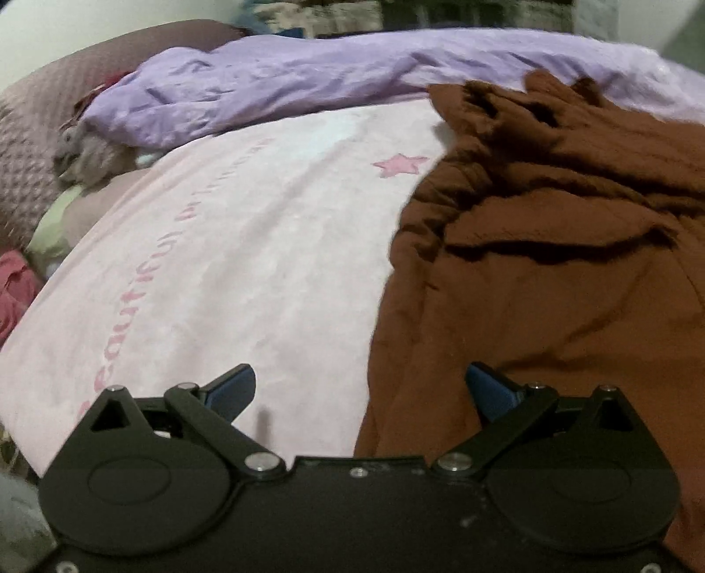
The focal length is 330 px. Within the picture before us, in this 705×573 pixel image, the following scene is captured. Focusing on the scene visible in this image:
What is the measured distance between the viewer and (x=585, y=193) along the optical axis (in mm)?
188

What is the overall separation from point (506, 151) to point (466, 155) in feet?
0.10

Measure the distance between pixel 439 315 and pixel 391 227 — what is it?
4.37 inches

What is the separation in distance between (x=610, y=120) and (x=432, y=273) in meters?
0.29

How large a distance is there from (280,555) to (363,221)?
0.781 ft

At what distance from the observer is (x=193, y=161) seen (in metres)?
0.46

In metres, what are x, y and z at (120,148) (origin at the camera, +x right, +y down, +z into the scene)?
(-0.569, -0.327, 0.571)

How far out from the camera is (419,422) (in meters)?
0.12

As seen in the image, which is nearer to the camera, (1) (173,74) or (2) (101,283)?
(2) (101,283)

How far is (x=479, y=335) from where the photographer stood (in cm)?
14.7

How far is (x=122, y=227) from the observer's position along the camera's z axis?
0.35m

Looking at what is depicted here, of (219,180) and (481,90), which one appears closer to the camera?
(481,90)

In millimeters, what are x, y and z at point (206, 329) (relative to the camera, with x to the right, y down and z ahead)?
(-103, 27, 200)

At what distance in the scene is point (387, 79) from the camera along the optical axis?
47.1cm

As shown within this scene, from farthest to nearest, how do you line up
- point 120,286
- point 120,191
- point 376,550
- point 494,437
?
point 120,191 > point 120,286 > point 494,437 > point 376,550

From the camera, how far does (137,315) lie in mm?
223

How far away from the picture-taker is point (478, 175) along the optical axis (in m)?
0.21

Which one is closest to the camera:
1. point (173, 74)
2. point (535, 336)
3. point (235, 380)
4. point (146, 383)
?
point (235, 380)

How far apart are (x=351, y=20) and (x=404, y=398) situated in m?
2.46

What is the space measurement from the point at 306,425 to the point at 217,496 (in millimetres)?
104

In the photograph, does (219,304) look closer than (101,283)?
Yes

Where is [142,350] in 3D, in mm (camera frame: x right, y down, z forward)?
(-157, 45, 195)

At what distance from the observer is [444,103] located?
293mm
